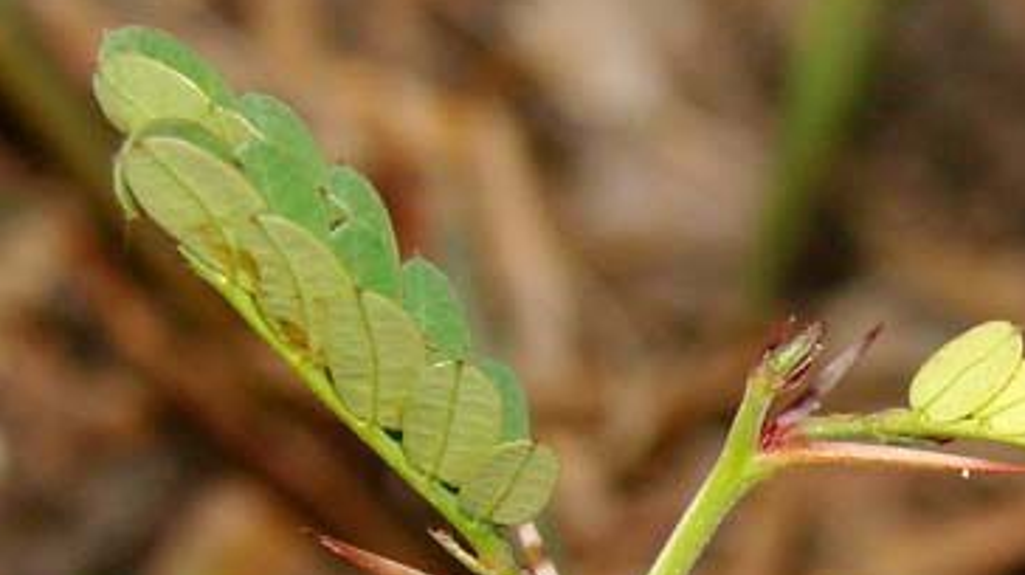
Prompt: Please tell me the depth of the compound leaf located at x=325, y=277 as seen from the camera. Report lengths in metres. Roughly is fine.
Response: 0.11

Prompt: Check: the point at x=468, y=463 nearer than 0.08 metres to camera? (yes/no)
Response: No

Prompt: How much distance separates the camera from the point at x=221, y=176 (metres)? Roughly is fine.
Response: 0.11

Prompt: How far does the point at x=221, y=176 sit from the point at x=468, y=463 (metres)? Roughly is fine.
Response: 0.01

